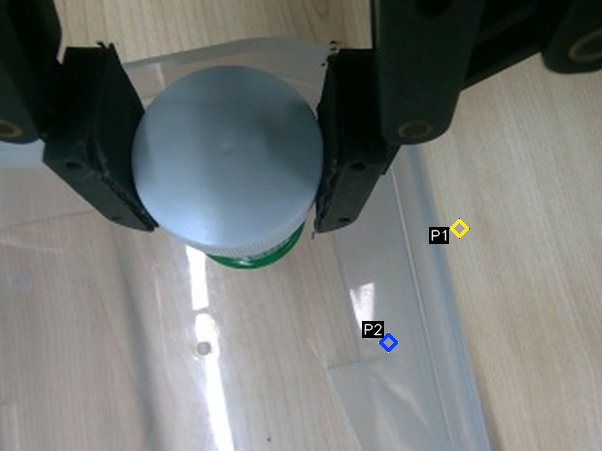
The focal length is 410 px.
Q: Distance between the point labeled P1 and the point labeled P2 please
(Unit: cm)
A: 6.2 cm
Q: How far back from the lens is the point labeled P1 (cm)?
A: 19.4 cm
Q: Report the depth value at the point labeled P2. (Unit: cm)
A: 18.4 cm
